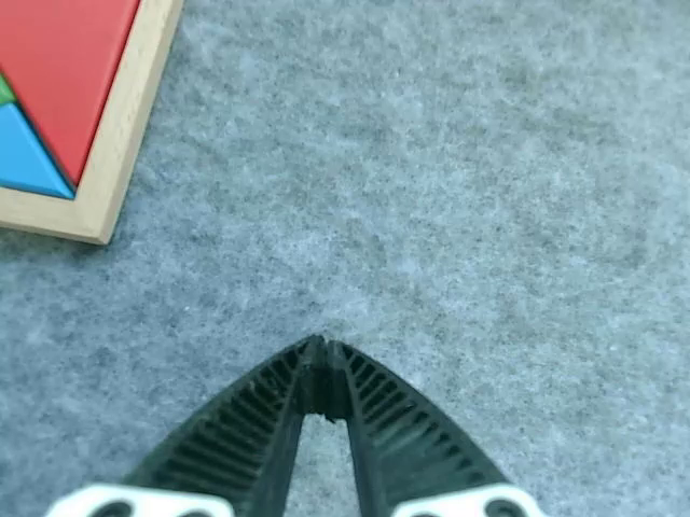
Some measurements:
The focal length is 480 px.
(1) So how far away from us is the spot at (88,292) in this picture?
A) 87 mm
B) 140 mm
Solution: B
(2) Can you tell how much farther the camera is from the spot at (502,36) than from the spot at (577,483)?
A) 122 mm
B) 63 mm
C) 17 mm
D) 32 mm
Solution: D
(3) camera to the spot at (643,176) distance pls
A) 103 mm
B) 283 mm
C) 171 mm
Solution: C
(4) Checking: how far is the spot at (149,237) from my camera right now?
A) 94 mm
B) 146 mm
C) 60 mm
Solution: B
